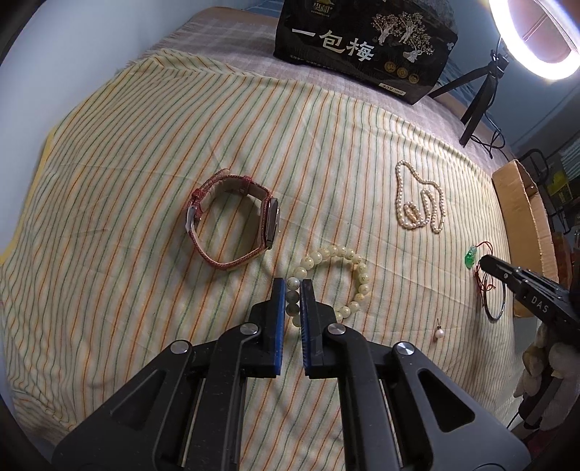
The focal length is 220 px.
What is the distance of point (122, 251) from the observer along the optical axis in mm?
121

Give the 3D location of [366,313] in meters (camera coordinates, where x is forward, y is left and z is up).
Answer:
(0.147, -0.055, -0.062)

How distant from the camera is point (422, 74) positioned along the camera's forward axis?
224 mm

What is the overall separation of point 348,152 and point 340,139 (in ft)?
0.054

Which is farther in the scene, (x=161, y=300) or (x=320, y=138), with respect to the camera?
(x=320, y=138)

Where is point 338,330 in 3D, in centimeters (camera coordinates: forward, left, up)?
(7.9, -1.8, -3.9)

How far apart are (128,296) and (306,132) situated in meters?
0.195

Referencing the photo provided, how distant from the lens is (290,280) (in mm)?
126

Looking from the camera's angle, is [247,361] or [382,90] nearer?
[247,361]

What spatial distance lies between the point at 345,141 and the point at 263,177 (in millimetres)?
92

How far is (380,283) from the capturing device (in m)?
0.157

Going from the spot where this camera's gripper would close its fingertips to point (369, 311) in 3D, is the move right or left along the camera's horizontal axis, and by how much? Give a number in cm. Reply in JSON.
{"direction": "right", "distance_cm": 5.7}

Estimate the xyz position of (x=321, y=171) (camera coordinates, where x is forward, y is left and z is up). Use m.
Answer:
(0.179, -0.026, 0.047)

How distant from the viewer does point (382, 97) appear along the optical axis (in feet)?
0.844

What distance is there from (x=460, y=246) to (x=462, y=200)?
70 millimetres

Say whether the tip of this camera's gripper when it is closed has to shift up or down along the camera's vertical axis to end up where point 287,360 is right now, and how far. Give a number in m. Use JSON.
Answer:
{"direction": "down", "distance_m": 0.050}

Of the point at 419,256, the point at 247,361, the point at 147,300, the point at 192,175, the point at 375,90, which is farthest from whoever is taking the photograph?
the point at 375,90

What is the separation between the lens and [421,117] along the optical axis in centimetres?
27.0

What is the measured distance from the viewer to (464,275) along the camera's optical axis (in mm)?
180

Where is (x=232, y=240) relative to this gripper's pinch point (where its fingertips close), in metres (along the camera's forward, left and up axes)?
(0.012, 0.037, 0.027)

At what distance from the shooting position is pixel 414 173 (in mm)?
209

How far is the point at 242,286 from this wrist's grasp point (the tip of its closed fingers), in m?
0.030

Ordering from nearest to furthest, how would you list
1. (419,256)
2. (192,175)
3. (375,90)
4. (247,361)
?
1. (247,361)
2. (192,175)
3. (419,256)
4. (375,90)

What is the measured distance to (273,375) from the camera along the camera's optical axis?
2.62 inches

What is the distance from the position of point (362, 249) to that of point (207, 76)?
0.772 feet

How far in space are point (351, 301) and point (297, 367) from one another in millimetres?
58

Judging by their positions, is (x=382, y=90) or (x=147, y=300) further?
(x=382, y=90)
